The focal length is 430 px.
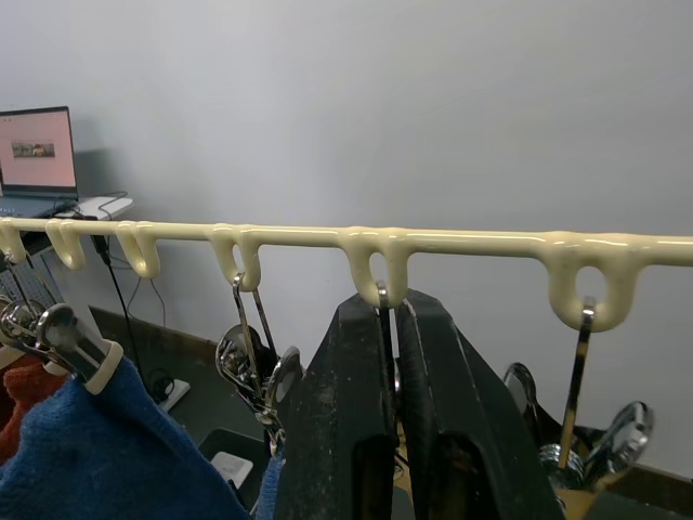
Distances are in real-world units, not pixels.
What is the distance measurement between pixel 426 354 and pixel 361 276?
0.03 metres

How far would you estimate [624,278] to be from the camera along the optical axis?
0.261 feet

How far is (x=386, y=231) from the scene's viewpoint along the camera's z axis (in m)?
0.08

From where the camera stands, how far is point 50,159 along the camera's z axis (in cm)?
102.2

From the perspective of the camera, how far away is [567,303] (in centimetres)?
8.6

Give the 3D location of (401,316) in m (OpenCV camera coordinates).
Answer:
(0.012, 0.013, 0.089)

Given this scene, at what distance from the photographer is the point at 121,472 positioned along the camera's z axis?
16.0cm

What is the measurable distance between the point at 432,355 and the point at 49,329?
12.7cm

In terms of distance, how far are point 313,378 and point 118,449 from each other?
134mm

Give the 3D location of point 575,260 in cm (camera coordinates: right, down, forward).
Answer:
(4.4, 0.1, 7.9)

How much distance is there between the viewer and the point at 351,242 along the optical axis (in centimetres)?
9.3

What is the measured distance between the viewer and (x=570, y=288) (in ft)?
0.27

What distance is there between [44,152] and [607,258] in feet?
4.11

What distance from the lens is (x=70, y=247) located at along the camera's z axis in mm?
137

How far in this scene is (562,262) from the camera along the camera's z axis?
0.08 m

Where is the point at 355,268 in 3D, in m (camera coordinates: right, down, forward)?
(0.002, 0.003, 0.092)
